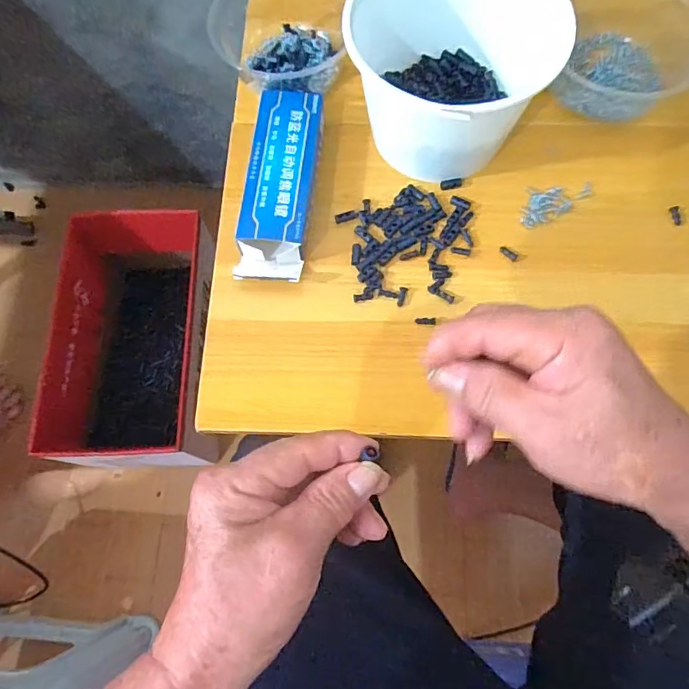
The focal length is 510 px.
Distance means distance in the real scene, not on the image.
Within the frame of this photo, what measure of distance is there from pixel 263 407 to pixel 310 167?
21.0 centimetres

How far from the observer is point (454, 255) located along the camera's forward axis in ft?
1.452

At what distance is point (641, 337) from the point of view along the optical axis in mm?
422

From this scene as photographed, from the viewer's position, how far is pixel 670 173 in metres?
0.470

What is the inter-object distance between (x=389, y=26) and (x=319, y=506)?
0.438 metres

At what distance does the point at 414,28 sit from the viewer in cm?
47.0

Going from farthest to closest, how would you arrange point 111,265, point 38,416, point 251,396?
point 111,265 > point 38,416 > point 251,396

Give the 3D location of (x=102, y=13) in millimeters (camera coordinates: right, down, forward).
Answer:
(-356, -487, 756)

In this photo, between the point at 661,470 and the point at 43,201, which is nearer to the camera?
the point at 661,470

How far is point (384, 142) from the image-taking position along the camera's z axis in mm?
455

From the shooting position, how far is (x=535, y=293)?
0.432 m

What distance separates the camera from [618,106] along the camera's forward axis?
18.05 inches

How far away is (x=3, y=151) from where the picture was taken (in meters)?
1.037

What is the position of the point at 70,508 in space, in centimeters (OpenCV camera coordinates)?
(-47.7, 28.6, 89.4)

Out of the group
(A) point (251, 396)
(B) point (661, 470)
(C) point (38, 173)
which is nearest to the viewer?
(B) point (661, 470)

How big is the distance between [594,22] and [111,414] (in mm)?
860

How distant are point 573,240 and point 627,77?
184mm

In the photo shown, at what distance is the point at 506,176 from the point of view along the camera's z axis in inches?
18.39

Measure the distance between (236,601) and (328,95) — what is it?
0.458 m

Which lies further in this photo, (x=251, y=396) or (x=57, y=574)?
(x=57, y=574)

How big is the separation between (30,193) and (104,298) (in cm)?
45.7

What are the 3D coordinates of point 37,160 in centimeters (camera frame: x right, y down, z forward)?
(-62.9, -37.7, 105.1)

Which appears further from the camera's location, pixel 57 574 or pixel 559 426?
pixel 57 574
